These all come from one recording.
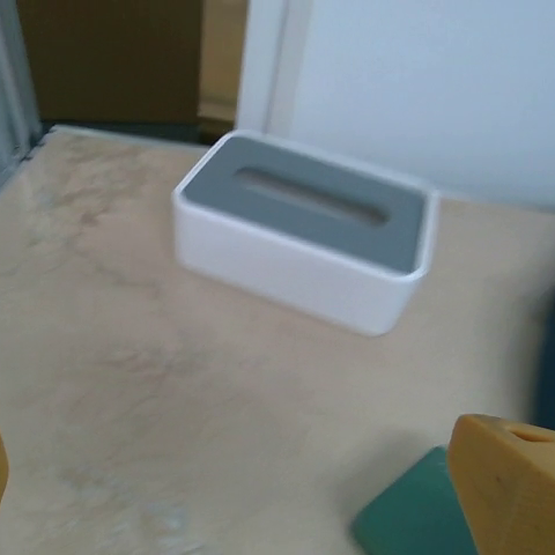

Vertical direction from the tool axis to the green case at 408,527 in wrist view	down
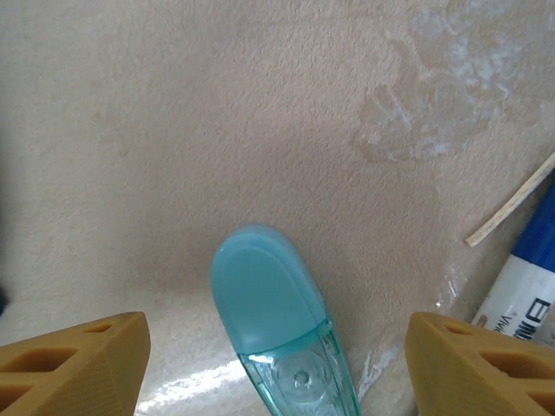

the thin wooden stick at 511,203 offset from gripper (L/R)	right 67 mm
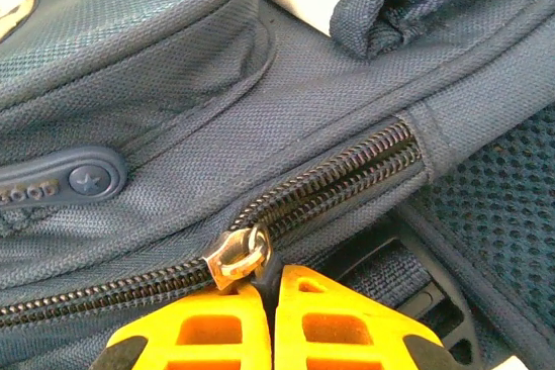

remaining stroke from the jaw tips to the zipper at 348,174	12 mm
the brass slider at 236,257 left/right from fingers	left 9 mm
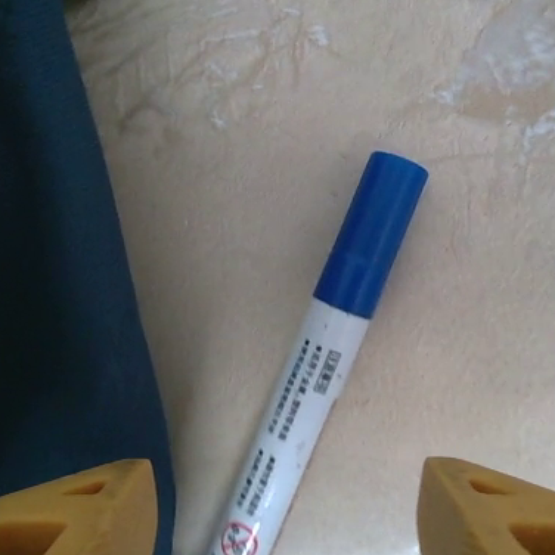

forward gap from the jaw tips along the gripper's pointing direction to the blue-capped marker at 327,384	32 mm
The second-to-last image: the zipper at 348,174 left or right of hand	right
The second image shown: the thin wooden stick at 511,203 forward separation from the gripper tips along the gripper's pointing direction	20 mm
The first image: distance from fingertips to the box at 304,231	227 mm
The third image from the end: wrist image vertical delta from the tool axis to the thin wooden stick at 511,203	up 31 mm
